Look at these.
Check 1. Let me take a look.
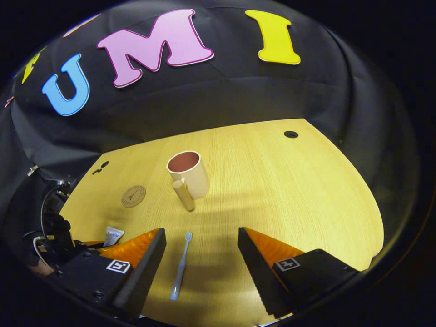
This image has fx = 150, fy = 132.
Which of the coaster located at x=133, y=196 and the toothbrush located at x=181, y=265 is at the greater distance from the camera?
coaster
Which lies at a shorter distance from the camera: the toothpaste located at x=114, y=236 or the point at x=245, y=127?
toothpaste located at x=114, y=236
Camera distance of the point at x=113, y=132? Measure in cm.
52.8
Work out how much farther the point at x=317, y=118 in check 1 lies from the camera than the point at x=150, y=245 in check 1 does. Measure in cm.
42.7
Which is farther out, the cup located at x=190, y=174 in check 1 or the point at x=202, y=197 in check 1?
point at x=202, y=197 in check 1
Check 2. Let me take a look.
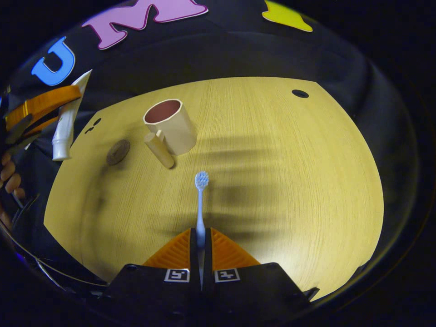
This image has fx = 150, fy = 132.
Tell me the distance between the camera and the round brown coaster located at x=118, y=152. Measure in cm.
33.9
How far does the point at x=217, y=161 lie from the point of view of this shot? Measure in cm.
27.3
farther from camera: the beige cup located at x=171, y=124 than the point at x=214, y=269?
Yes.
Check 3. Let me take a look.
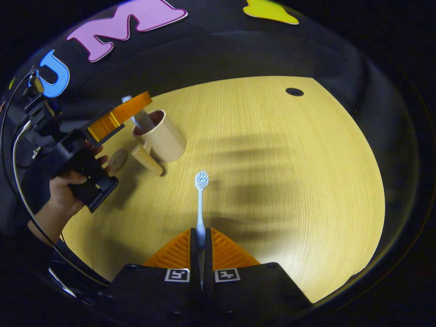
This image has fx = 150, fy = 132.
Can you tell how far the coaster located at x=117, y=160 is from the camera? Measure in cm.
35.8
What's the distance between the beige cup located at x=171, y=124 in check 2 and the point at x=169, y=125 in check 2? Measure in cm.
0.2
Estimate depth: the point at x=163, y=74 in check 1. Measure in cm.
36.1
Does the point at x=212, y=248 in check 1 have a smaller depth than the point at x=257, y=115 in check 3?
Yes.
